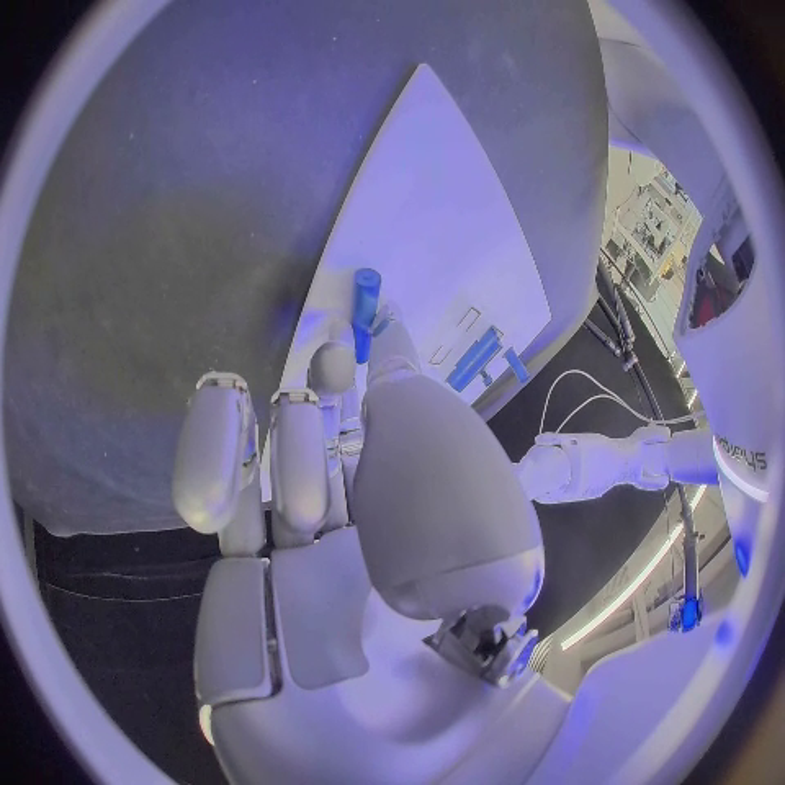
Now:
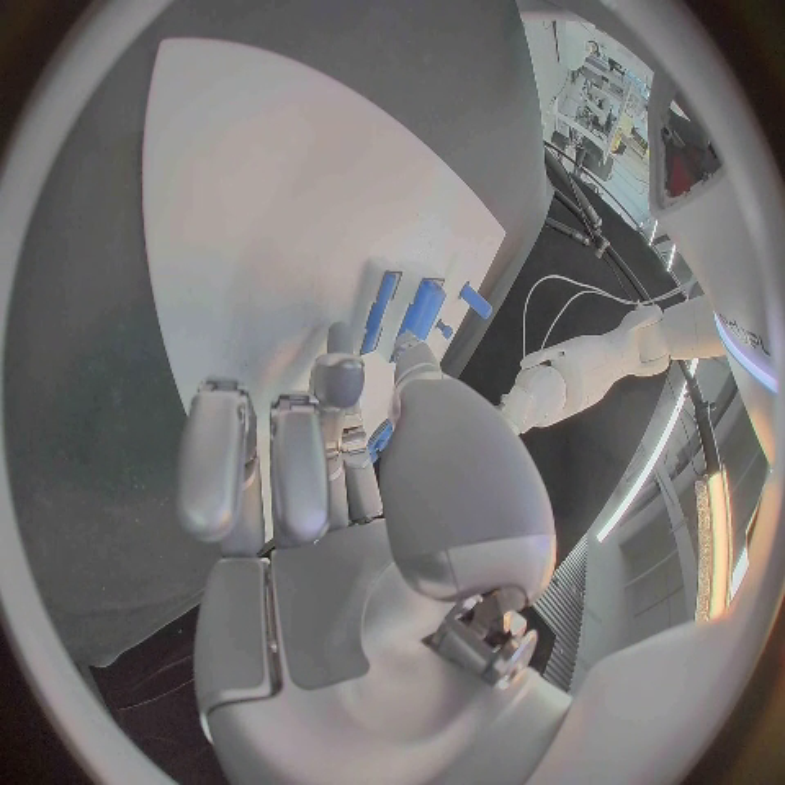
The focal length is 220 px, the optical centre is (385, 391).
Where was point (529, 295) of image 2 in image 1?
[556, 380]
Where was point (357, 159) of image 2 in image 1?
[483, 221]
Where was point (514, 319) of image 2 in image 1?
[540, 396]
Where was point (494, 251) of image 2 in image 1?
[539, 328]
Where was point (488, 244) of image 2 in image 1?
[535, 319]
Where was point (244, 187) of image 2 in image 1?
[423, 200]
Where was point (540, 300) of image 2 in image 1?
[565, 389]
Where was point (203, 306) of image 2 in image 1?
[362, 259]
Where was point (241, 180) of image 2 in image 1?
[423, 194]
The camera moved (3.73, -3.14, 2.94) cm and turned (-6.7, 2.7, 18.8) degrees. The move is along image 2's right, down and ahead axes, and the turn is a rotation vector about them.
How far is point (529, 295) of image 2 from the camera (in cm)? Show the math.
Match in image 1: (556, 380)
Lens distortion: too large to triangulate
Depth by eye ≈ 60.0 cm
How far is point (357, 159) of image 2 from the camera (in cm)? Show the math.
Match in image 1: (483, 221)
Lens distortion: too large to triangulate
Depth by eye ≈ 8.0 cm
